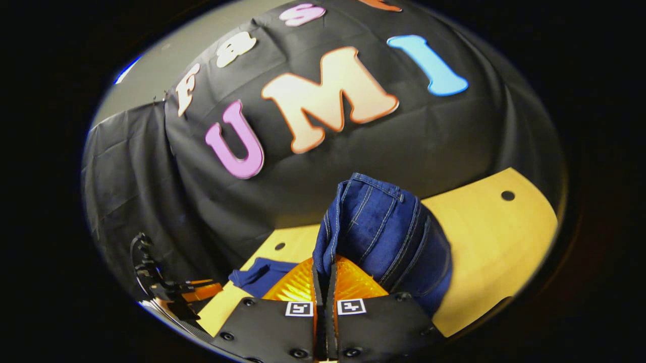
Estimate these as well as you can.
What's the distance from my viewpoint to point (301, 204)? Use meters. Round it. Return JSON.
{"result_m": 0.65}
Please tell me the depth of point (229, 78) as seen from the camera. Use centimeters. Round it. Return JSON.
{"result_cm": 43}
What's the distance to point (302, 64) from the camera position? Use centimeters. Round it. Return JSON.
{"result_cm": 37}
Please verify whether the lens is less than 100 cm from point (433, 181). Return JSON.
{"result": true}
